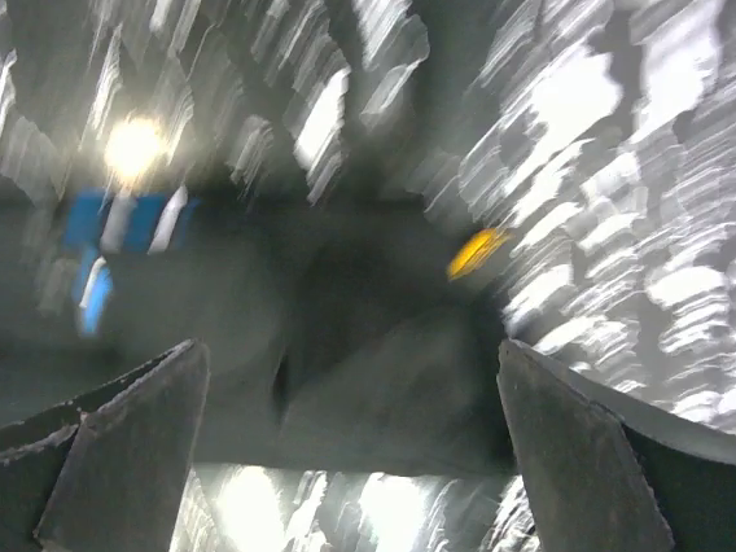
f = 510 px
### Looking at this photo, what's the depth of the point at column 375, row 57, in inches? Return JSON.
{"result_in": 9.2}

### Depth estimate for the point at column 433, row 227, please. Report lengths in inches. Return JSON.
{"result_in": 10.8}

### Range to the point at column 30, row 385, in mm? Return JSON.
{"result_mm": 293}

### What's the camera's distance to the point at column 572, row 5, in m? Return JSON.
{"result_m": 0.231}

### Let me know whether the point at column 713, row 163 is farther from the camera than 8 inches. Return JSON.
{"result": true}

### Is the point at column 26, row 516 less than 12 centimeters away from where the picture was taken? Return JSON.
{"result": true}

